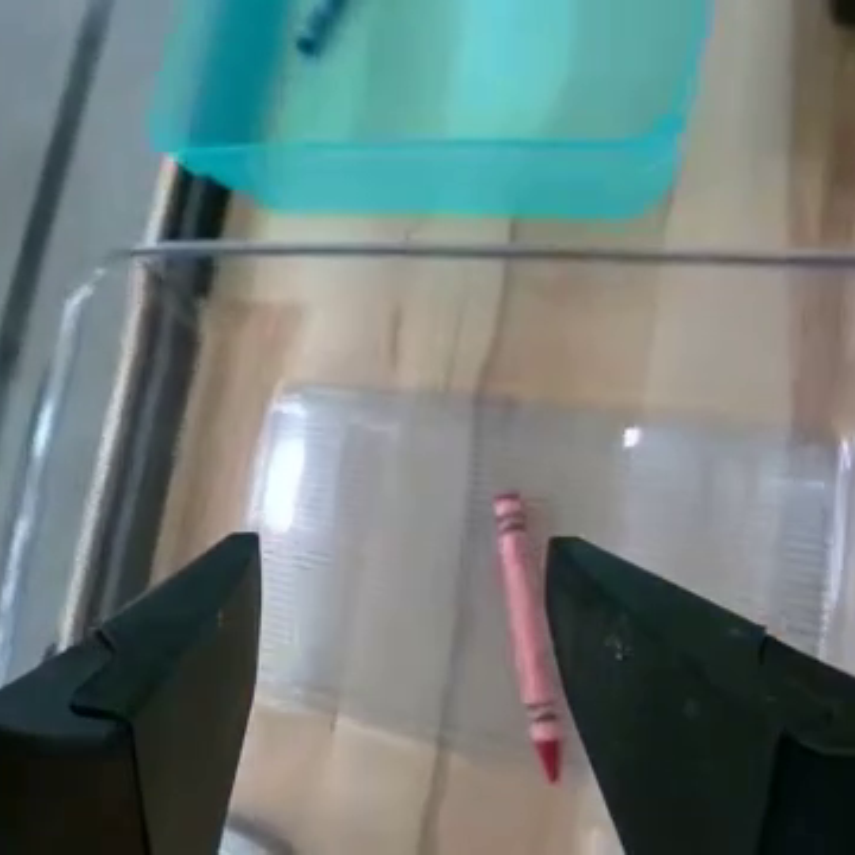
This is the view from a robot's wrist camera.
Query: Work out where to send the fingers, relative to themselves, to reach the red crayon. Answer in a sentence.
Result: The arm brings its fingertips to the red crayon by translating the gripper 5.3 cm right, 8.6 cm down and 13.1 cm forward.
